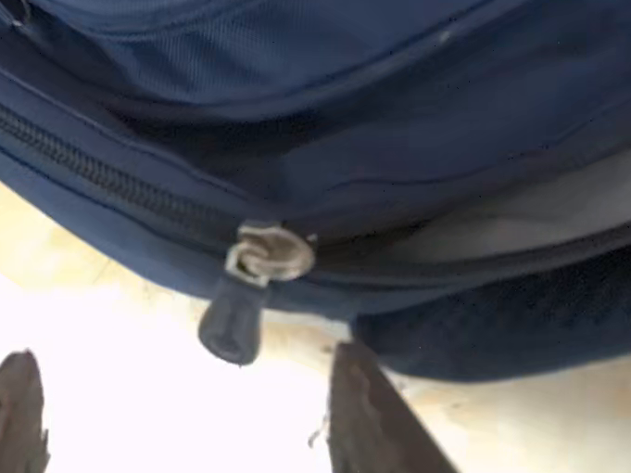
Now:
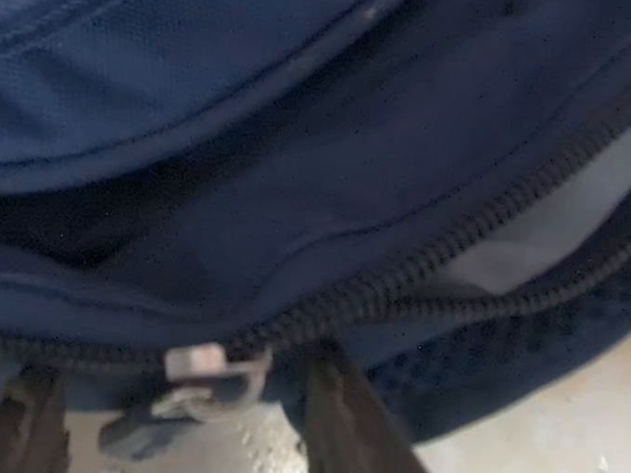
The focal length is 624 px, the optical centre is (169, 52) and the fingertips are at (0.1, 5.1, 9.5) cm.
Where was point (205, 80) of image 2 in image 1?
[303, 69]
